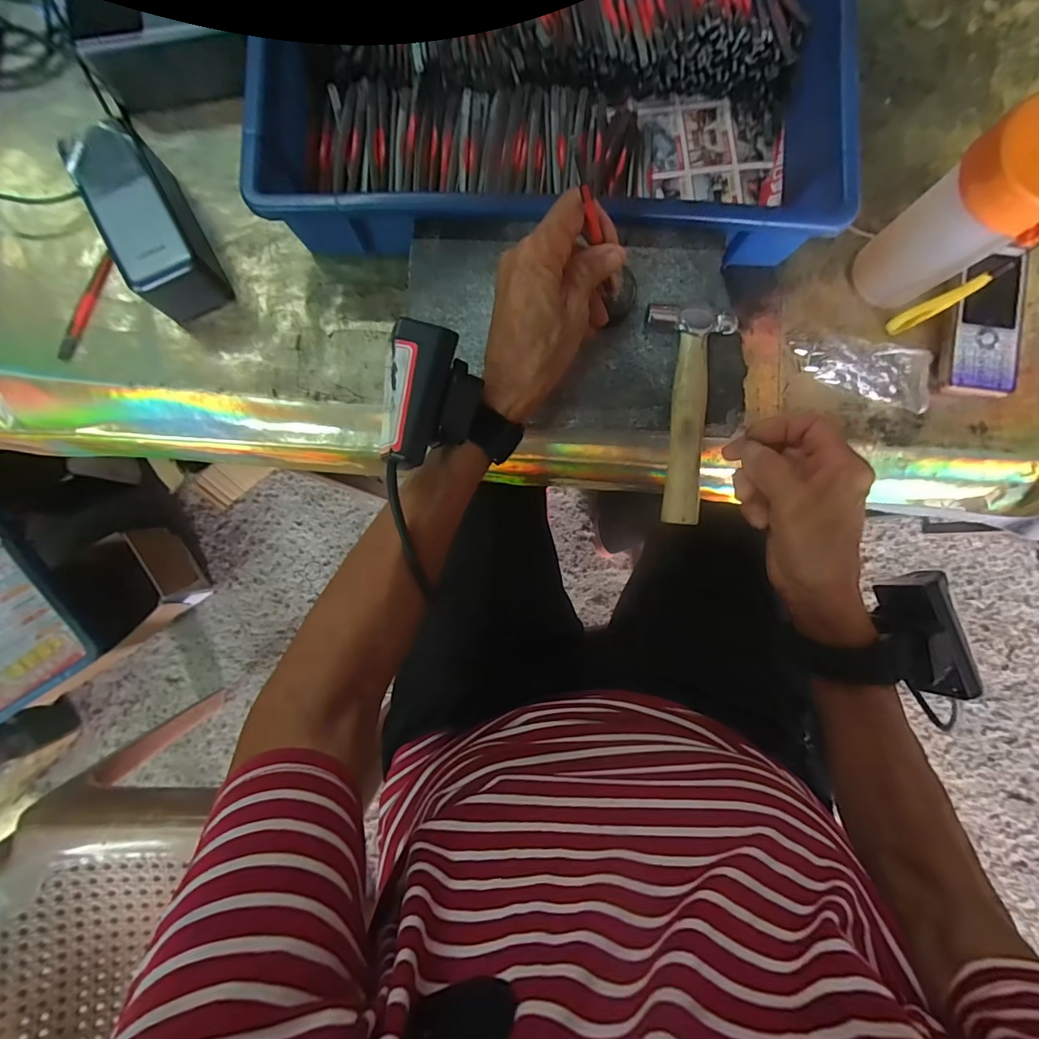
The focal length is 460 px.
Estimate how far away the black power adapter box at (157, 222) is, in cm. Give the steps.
Edge pixels: (94, 123), (195, 321)
Physical size ≈ 17.0 cm
Apparent size = √((195 - 94)² + (321 - 123)²) = 222 px
Distance from the camera = focal length · physical size / apparent size = 460 · 17.0 / 222 = 35.2 cm
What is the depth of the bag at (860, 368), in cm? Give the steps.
Edge pixels: (787, 345), (929, 378)
Physical size ≈ 12.2 cm
Apparent size = √((929 - 787)² + (378 - 345)²) = 146 px
Distance from the camera = focal length · physical size / apparent size = 460 · 12.2 / 146 = 38.4 cm
